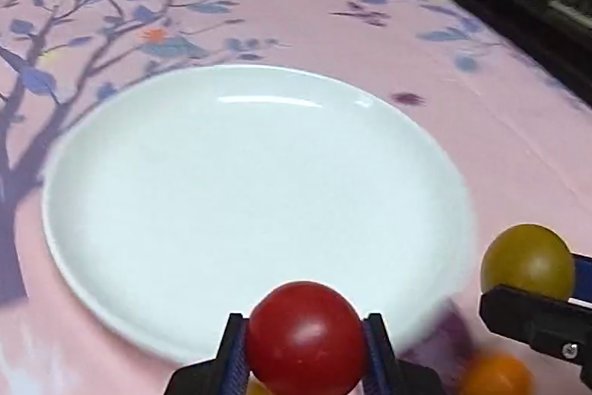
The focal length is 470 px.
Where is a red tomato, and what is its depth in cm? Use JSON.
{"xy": [307, 350], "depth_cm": 11.4}
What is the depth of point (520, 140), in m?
0.390
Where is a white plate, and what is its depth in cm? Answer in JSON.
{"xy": [205, 188], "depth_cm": 29.9}
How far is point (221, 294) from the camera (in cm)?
24.4
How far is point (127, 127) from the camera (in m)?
0.310
